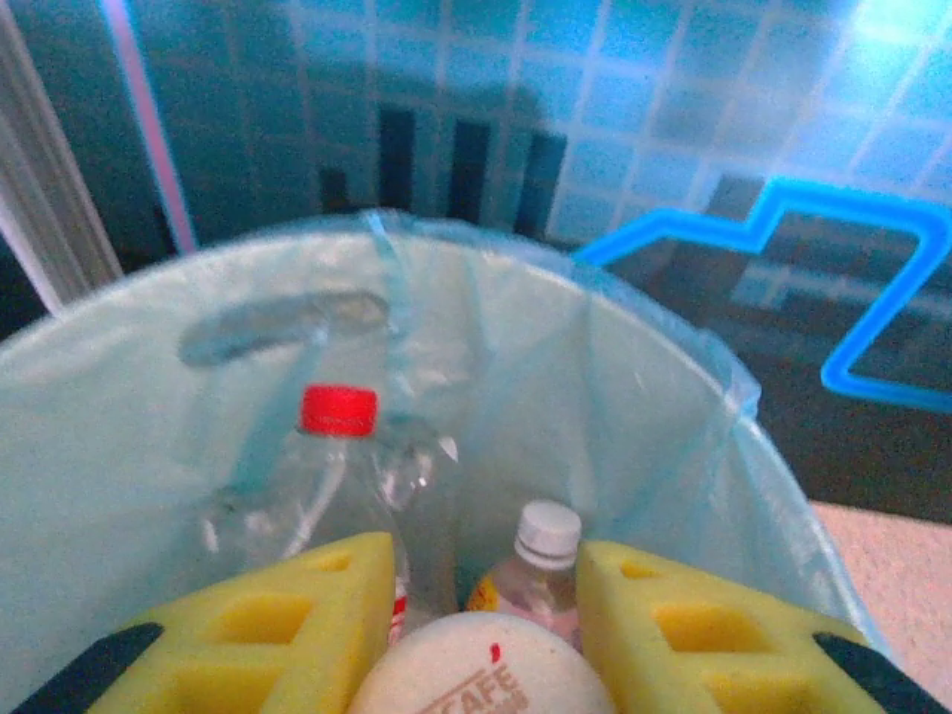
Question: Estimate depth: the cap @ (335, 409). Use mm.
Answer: 209

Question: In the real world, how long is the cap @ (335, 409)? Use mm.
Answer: 27

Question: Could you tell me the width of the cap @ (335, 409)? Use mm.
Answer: 18

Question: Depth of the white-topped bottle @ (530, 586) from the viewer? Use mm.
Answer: 246

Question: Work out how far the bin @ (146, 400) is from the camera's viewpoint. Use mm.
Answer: 222

